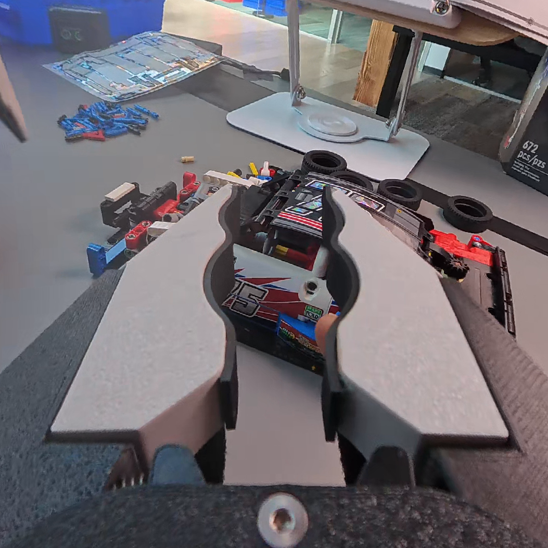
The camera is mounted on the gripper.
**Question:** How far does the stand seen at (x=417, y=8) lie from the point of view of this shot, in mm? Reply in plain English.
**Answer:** I'd estimate 331 mm.

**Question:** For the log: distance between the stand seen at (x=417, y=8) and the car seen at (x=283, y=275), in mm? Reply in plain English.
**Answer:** The distance is about 274 mm.

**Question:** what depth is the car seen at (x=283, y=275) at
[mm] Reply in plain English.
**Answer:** Approximately 234 mm.

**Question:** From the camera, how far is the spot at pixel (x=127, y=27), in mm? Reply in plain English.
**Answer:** About 697 mm.

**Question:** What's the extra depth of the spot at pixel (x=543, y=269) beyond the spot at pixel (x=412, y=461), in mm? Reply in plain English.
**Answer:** Around 279 mm, I think.

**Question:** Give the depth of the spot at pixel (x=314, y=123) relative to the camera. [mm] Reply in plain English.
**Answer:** 490 mm.

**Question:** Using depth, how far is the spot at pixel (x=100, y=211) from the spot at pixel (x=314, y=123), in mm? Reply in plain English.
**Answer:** Close to 281 mm.

